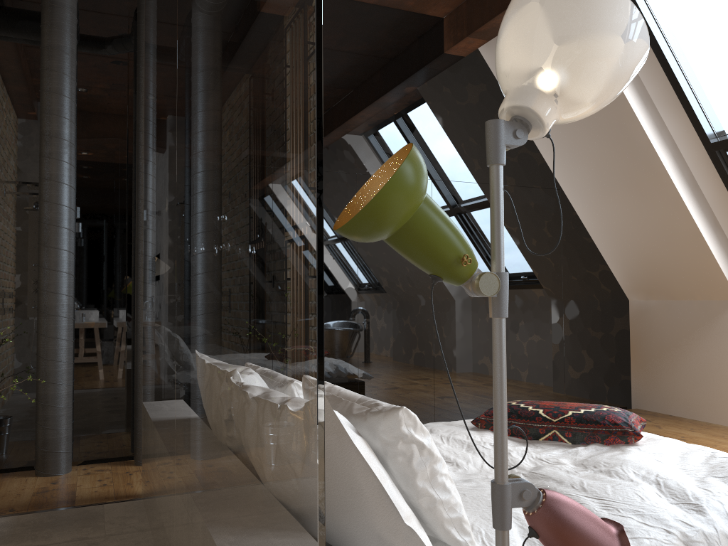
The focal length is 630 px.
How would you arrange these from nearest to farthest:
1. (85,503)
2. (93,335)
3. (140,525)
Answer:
(140,525), (85,503), (93,335)

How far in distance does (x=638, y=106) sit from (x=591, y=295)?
183 cm

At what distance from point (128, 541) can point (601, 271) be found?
4.60m

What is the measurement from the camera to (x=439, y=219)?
3.18 ft

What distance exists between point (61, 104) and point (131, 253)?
3.32 ft

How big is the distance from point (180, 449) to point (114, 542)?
1.12m

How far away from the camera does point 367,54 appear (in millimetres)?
4949

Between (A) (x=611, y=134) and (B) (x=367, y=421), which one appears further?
(A) (x=611, y=134)

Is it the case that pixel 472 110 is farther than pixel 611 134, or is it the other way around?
pixel 472 110

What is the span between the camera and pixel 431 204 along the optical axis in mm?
970

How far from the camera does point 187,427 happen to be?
1805 millimetres

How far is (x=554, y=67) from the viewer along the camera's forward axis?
102 centimetres

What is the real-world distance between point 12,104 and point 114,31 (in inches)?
31.9

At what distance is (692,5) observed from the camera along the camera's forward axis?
4.06 metres

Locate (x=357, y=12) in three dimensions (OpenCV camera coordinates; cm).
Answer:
(-5, -204, 493)

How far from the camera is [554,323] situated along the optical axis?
5567 millimetres

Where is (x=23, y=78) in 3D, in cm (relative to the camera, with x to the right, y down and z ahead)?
(-215, -123, 398)

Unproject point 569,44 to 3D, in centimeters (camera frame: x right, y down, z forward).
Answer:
(33, -37, 101)

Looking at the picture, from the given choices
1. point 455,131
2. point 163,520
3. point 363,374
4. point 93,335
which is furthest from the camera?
point 455,131

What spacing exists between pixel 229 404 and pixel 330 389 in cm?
77

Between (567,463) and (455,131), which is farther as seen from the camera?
(455,131)

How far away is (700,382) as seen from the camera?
17.2ft

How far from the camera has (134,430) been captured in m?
3.99
